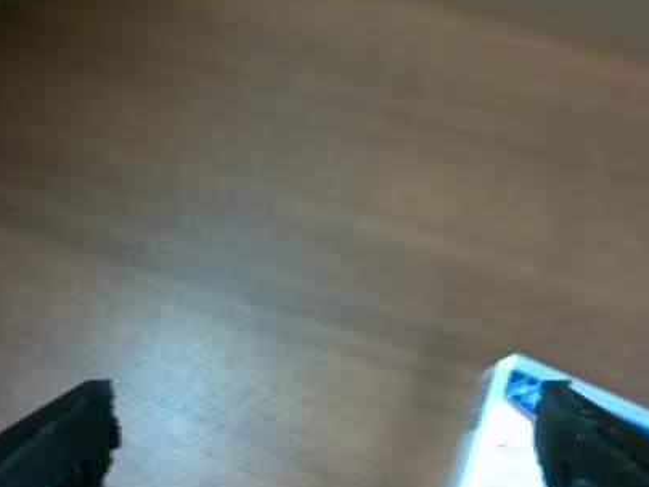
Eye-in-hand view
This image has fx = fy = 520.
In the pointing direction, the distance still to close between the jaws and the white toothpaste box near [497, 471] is 0.076 m.
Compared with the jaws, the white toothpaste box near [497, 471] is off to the right.
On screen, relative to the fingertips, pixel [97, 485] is lower.
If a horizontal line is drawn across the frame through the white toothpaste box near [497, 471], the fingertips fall above it.
